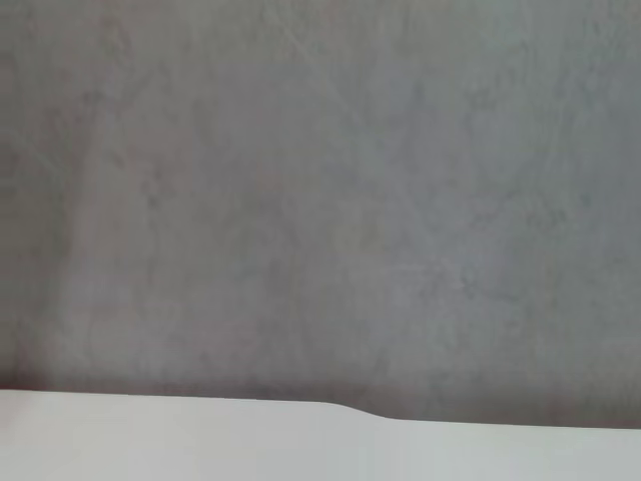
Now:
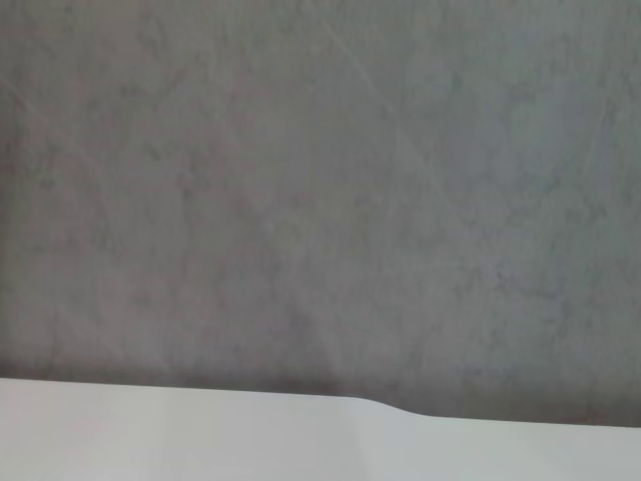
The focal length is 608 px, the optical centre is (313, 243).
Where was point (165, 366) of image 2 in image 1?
[131, 375]
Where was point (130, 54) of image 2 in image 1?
[93, 61]
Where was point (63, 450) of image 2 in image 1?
[25, 462]
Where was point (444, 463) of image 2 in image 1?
[410, 466]
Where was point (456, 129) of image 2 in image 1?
[419, 137]
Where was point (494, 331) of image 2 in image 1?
[458, 335]
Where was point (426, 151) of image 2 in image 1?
[390, 159]
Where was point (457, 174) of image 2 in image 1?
[420, 181]
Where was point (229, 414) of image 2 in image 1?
[196, 423]
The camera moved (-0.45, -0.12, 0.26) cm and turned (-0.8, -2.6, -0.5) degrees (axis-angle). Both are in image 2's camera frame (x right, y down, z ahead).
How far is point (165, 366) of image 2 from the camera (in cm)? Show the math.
Match in image 1: (131, 375)
Lens distortion: small
With the camera's turn undone = (131, 375) rotated by (0.8, 2.6, 0.5) degrees = (160, 363)
Disparity in x = 160 - 165 = -5 px, too small to triangulate
Estimated depth ~ 46.8 cm
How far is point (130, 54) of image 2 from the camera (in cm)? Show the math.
Match in image 1: (93, 61)
Lens distortion: small
With the camera's turn undone = (93, 61) rotated by (0.8, 2.6, 0.5) degrees = (124, 53)
Disparity in x = 124 - 130 = -6 px, too small to triangulate
Estimated depth ~ 40.8 cm
